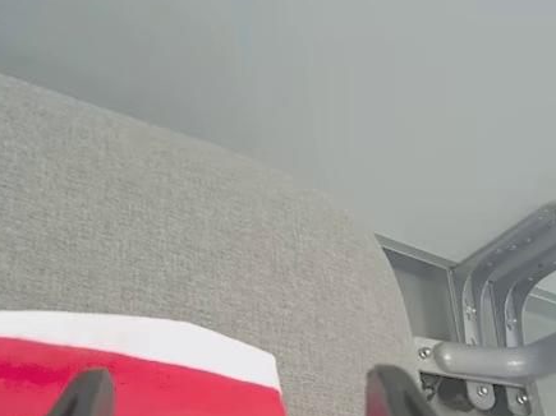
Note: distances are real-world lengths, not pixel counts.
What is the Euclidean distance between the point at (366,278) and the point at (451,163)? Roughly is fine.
I'd say 14 inches.
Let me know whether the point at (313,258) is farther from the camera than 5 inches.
yes
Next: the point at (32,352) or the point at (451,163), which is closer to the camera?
That would be the point at (32,352).
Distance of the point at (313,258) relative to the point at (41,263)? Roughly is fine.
Estimated: 6 inches.
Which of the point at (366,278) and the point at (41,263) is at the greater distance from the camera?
The more distant is the point at (366,278).
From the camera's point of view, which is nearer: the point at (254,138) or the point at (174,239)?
That's the point at (174,239).
